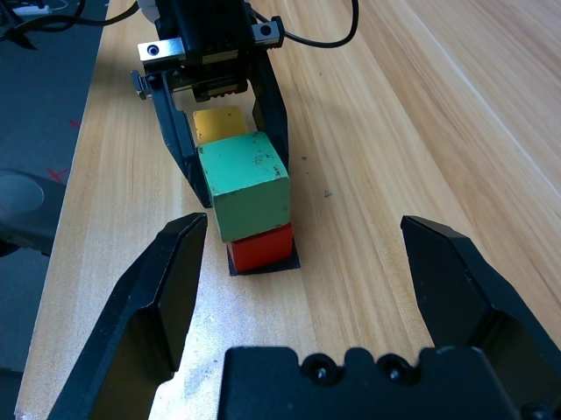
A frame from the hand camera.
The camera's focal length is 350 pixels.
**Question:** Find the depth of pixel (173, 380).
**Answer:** ~19.0cm

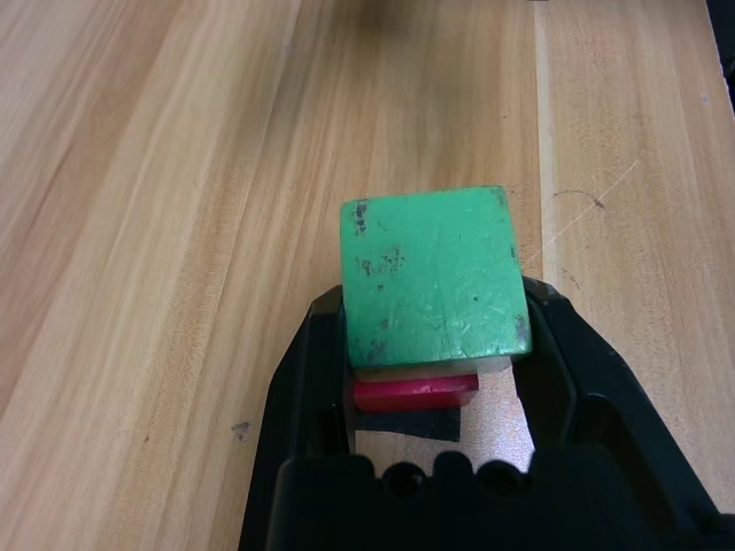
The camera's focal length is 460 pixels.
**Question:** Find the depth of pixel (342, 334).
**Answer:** ~10.5cm

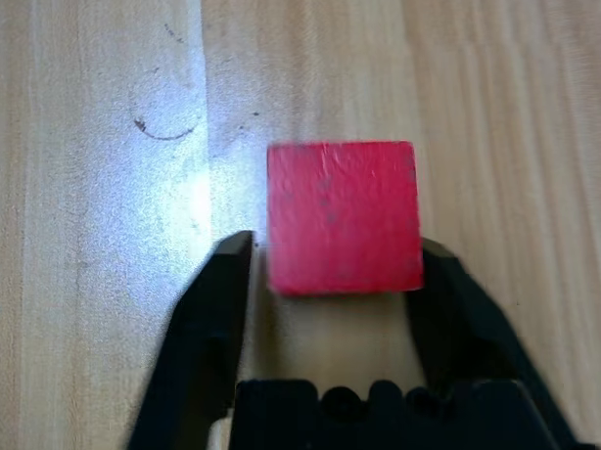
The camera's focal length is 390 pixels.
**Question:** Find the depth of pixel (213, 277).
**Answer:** ~9.3cm

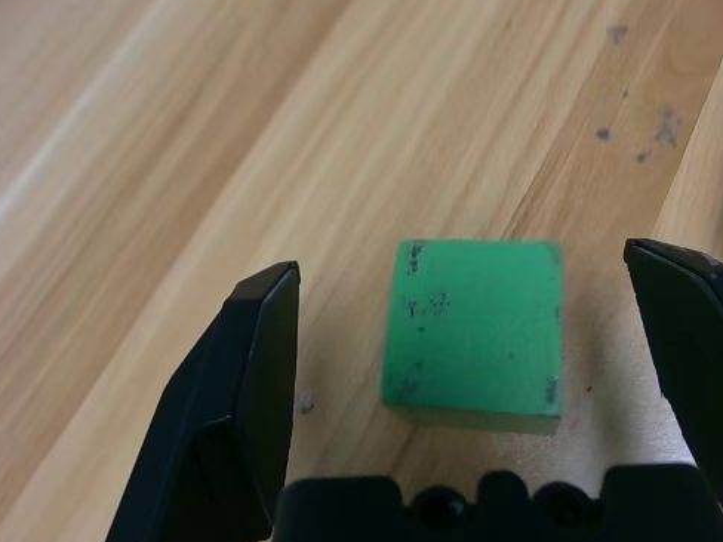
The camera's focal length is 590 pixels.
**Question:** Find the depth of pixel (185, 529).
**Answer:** ~7.1cm

